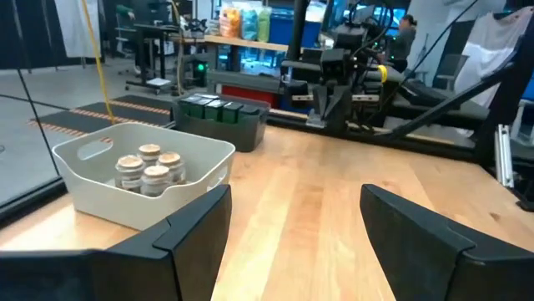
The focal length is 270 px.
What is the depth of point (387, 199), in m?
0.089
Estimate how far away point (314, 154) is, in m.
0.604
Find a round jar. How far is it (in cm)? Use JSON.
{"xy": [156, 175], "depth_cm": 33.2}
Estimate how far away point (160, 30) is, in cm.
414.7
